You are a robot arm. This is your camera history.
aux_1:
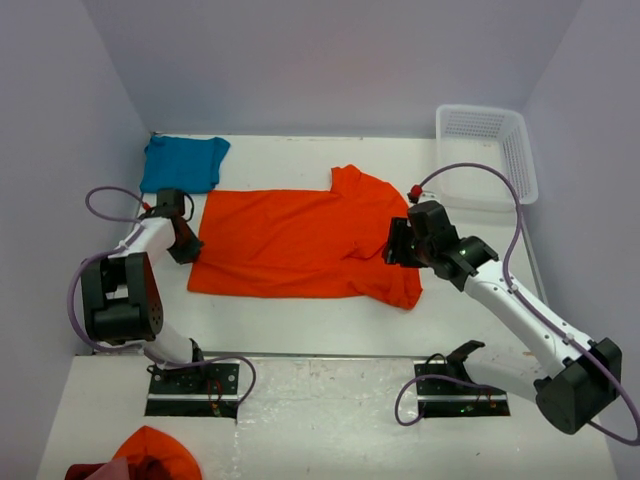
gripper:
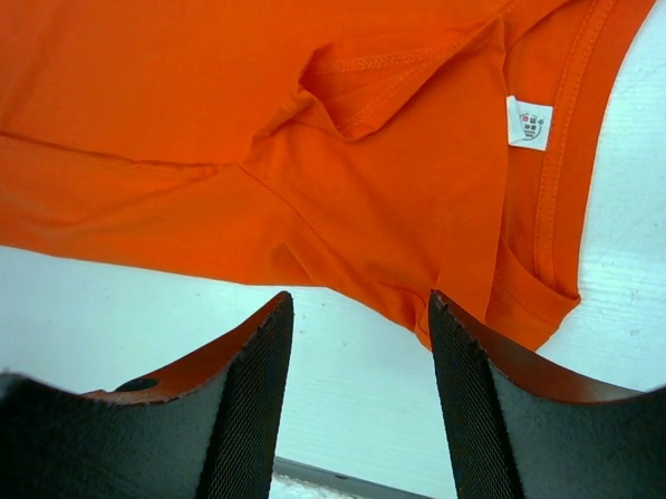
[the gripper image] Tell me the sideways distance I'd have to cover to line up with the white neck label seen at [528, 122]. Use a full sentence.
The lateral offset of the white neck label seen at [528, 122] from the gripper fingertips is 3.7 inches right.
